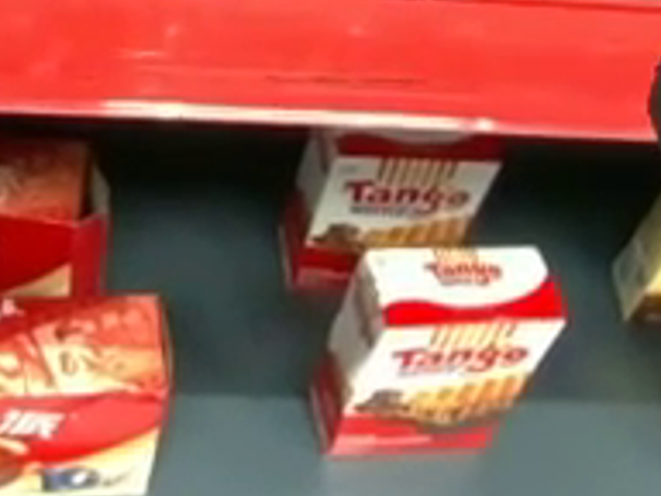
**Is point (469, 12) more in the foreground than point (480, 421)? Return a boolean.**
true

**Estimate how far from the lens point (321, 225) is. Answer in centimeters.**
I'd say 69.0 cm.

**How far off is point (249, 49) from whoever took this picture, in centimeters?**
Roughly 30.3 cm.

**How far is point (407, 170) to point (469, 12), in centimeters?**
Best guess: 35.1 cm.

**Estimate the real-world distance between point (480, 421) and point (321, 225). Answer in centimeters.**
Estimated: 14.2 cm.

